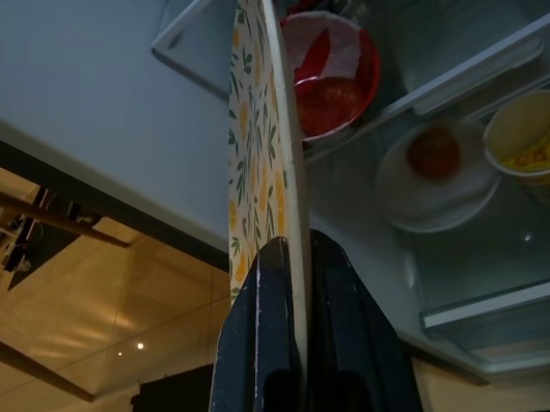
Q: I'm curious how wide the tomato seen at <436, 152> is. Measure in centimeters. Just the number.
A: 6.2
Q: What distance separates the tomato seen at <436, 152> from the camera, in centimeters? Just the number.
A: 51.9
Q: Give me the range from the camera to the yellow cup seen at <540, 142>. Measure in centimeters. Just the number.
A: 39.3
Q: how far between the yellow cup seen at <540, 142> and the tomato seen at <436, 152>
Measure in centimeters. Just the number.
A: 13.5
